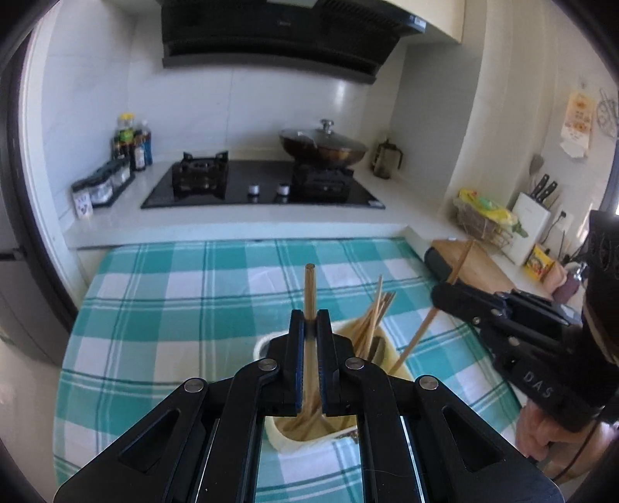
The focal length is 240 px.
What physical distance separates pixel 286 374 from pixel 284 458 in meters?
0.275

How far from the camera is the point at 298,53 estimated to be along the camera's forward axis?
0.663 meters

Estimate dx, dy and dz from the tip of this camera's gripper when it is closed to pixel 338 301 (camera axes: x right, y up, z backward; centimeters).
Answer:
(6.3, -5.8, -34.8)

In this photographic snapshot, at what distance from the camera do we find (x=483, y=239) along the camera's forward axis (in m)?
0.699

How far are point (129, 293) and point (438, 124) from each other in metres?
1.130

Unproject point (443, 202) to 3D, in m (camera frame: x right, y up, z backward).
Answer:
(0.522, 0.206, -0.794)

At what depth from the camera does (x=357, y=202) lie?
745 mm

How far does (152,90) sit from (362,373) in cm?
115.3

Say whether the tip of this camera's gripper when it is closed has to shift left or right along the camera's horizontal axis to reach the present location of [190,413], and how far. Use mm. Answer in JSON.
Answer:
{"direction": "left", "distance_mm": 34}

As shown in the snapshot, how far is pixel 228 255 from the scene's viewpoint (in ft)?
1.737

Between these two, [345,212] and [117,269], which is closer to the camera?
[117,269]

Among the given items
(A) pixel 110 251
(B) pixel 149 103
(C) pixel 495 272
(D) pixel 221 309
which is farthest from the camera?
(B) pixel 149 103

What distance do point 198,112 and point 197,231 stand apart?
2.111ft

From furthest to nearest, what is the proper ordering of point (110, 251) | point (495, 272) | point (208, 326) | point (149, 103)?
point (149, 103), point (495, 272), point (110, 251), point (208, 326)

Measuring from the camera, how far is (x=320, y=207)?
0.679m

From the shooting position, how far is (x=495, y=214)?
0.619m

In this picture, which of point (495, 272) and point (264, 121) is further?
point (264, 121)

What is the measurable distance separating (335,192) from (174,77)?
0.838m

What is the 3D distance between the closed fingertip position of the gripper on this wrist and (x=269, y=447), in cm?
25.0

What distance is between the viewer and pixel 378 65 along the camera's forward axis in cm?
72.8

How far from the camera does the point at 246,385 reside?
0.066 m

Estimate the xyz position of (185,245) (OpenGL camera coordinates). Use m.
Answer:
(-0.296, 0.025, -0.526)

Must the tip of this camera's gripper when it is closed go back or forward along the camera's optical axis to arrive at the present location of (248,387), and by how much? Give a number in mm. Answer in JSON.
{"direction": "back", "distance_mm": 66}

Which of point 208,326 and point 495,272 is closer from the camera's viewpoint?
point 208,326

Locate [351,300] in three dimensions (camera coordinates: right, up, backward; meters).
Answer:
(0.092, -0.091, -0.487)

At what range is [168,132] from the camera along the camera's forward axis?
80.7 cm

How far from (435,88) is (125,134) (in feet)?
4.079
